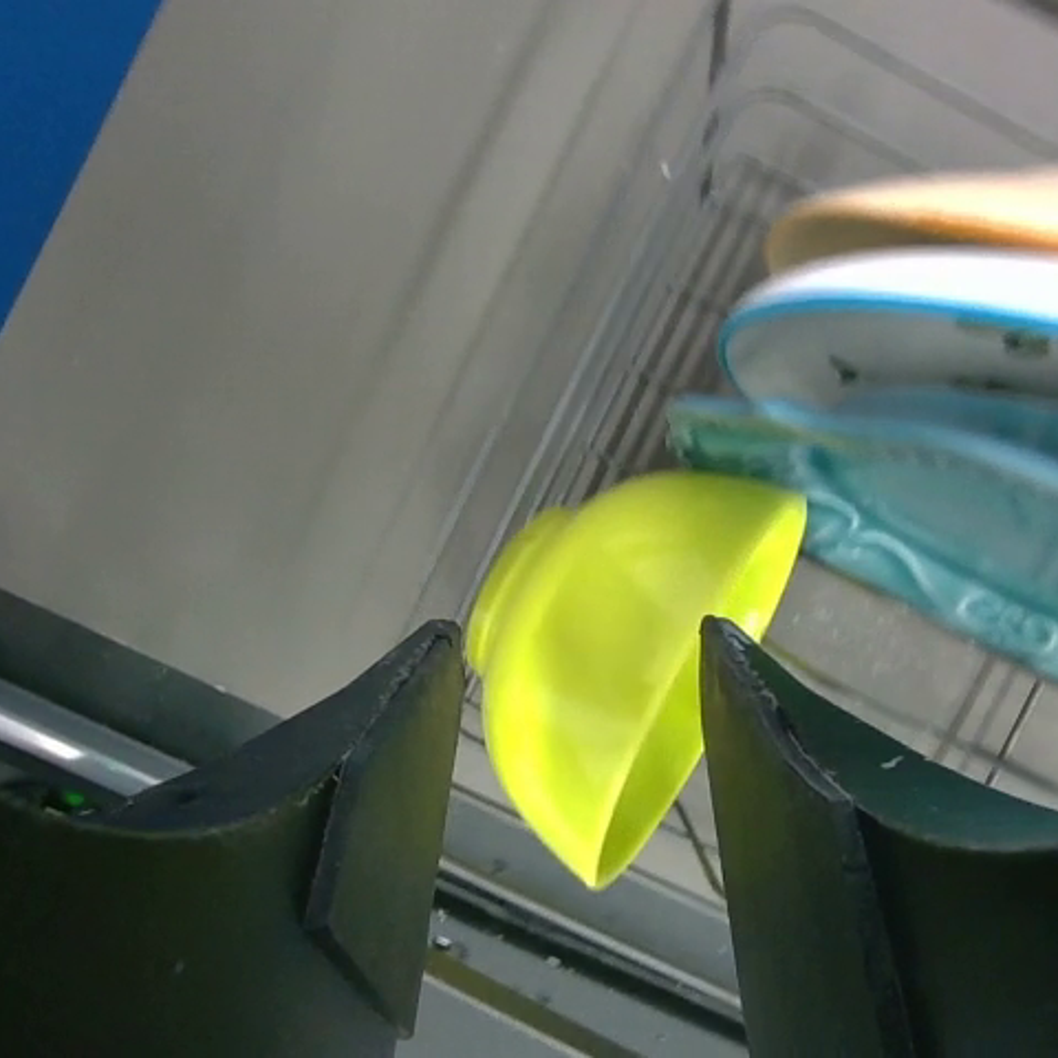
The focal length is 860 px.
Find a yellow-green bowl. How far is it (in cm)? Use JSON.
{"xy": [596, 596], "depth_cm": 18.8}
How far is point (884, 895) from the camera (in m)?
0.06
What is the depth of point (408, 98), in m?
0.28
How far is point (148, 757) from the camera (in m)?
0.30
